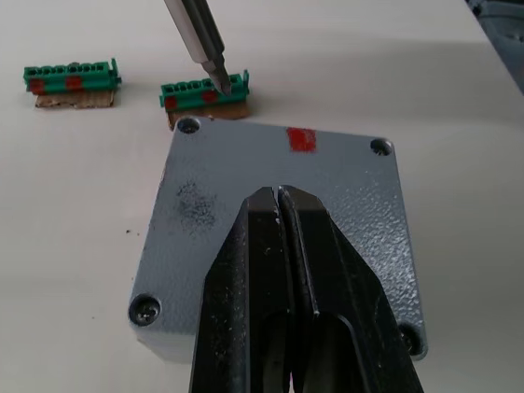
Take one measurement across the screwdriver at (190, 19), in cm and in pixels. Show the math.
Real size ≈ 1.2 cm
Edges: (176, 26), (210, 10)
Size in the image = √((210 − 176)² + (26 − 10)²) = 38 px
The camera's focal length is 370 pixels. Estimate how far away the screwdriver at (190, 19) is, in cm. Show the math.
Distance from the camera = focal length × real size ÷ size in the image = 370 × 1.2 ÷ 38 = 11.7 cm
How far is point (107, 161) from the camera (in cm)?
18.7
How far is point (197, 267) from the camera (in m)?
0.100
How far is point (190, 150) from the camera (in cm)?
12.4
